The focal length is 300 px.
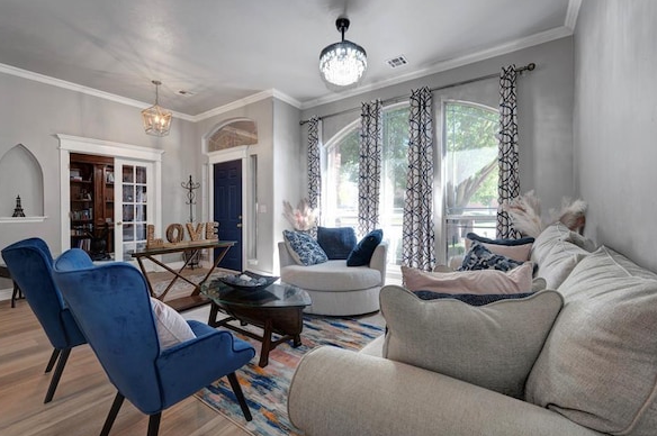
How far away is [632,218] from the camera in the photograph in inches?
56.5

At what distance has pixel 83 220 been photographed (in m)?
5.15

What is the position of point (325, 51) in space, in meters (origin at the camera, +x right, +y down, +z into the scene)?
(-0.03, -1.53, 2.67)

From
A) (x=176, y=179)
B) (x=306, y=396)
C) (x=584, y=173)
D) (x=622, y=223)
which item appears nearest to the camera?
(x=306, y=396)

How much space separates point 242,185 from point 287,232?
212cm

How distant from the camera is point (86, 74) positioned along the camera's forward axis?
3.96m

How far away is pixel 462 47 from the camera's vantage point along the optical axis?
344cm

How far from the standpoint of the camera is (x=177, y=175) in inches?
222

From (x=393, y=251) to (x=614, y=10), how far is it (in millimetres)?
3350

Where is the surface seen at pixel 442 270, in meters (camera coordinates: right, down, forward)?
(0.96, 0.43, 2.51)

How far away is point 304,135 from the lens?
5.21 m

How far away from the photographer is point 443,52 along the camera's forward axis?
3.53 metres

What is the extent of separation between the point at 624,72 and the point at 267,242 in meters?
4.38

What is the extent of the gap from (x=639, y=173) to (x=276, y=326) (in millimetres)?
2369

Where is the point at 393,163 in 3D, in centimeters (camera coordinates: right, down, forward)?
(96, -82, 438)

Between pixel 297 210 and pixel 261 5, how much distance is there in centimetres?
282

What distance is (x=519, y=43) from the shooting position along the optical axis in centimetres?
330

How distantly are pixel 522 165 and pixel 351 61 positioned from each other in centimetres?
228

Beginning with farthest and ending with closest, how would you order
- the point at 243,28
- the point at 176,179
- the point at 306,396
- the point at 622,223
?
the point at 176,179 > the point at 243,28 > the point at 622,223 > the point at 306,396

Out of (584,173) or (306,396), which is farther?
(584,173)

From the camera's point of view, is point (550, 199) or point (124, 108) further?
point (124, 108)

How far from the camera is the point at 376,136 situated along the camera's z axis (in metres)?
4.31

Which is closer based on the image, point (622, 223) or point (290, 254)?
point (622, 223)
